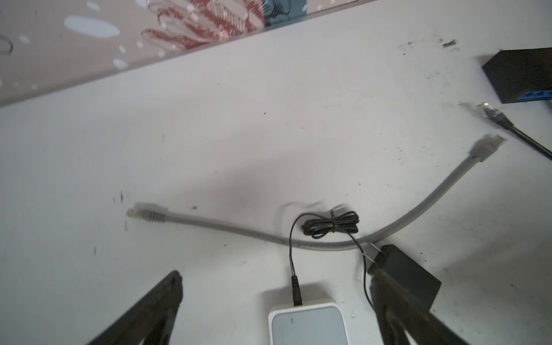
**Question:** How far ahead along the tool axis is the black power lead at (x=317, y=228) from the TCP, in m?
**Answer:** About 0.101 metres along the axis.

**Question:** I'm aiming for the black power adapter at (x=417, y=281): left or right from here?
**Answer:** Pretty sure it's right.

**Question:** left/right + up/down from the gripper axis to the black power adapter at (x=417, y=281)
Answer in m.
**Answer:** It's 0.133 metres right and 0.080 metres down in the gripper's frame.

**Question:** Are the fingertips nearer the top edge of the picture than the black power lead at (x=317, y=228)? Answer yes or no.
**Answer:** No.

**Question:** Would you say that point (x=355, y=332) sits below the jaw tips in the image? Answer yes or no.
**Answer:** Yes.

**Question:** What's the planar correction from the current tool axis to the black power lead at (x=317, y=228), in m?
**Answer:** The in-plane displacement from the gripper axis to the black power lead at (x=317, y=228) amounts to 0.049 metres right and 0.063 metres down.

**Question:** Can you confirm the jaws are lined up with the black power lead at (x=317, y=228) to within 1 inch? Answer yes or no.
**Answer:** no

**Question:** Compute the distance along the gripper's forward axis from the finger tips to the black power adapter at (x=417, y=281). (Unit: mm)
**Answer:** Looks like 54 millimetres.

